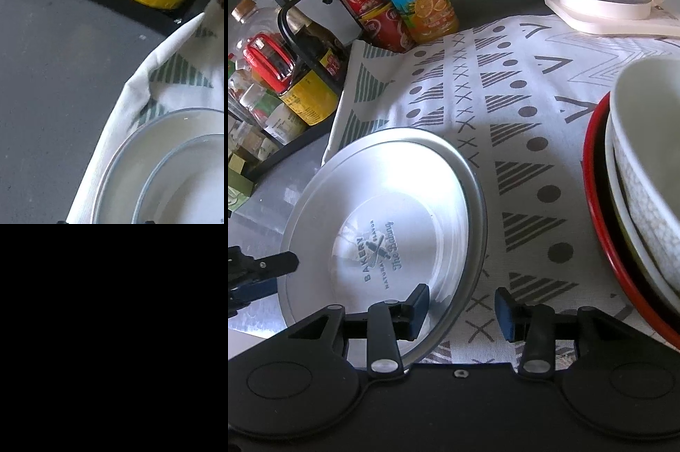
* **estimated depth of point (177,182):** 7.7 in.
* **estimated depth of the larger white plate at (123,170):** 6.7 in.
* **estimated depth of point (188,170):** 7.9 in.
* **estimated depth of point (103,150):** 8.3 in.
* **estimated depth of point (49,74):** 9.4 in.
